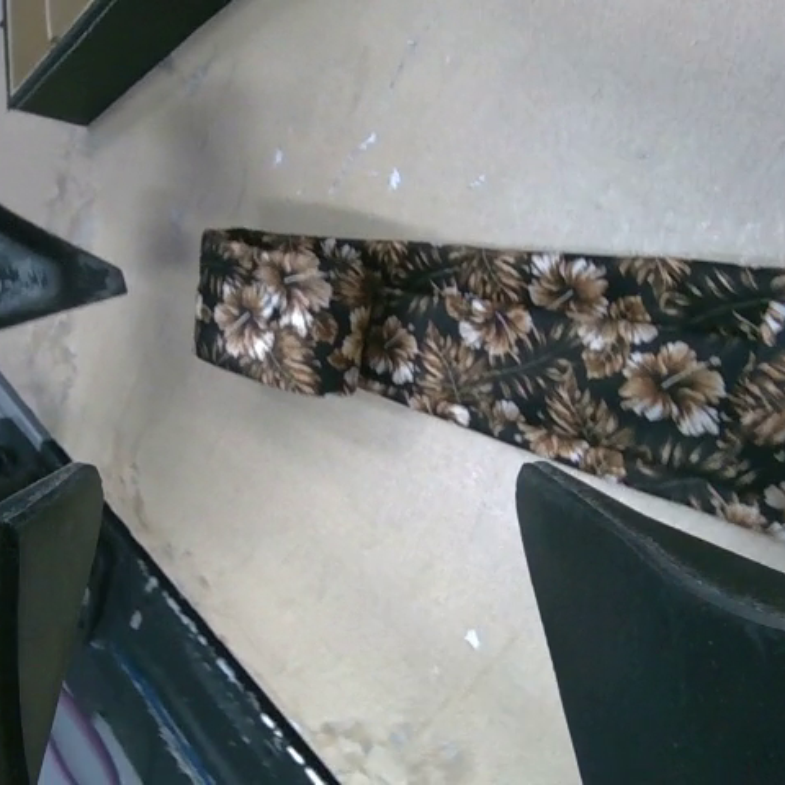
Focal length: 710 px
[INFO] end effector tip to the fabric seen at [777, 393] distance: 10.8 centimetres
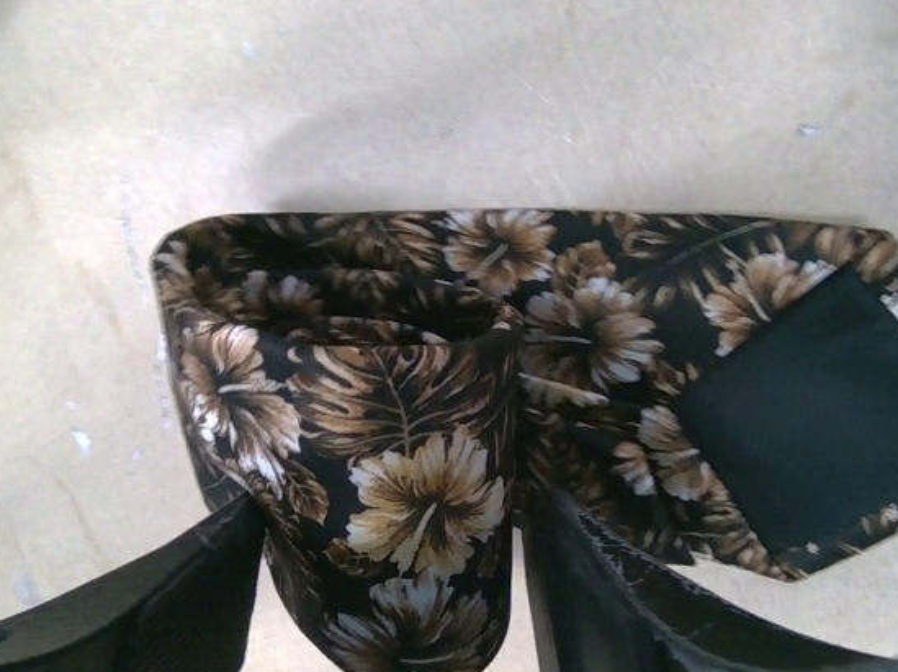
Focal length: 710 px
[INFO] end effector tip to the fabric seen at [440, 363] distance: 4.6 centimetres
